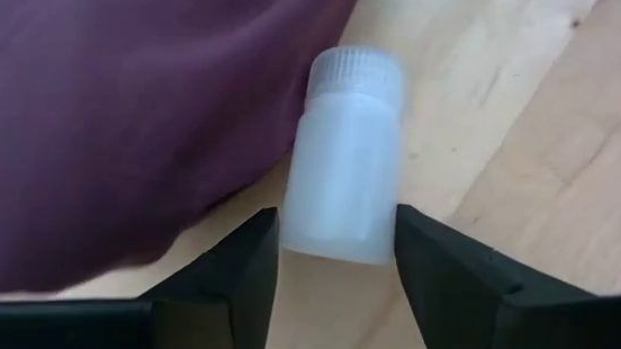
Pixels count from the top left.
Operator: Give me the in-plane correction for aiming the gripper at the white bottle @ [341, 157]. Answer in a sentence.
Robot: Move 0.0 inches right and 0.8 inches up.
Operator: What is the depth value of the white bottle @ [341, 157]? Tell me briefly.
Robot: Looks like 4.1 inches.
